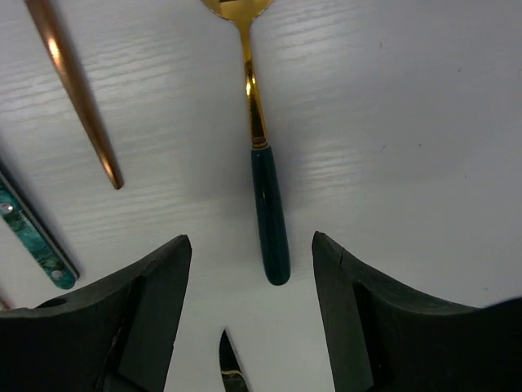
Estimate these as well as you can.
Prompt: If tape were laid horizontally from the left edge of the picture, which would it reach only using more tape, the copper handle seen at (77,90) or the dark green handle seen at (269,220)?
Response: the dark green handle

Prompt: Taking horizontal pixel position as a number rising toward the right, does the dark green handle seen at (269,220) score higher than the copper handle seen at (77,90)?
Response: yes

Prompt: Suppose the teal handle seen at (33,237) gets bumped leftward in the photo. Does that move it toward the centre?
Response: no

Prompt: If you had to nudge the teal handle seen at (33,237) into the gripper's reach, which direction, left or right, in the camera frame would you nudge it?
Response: right

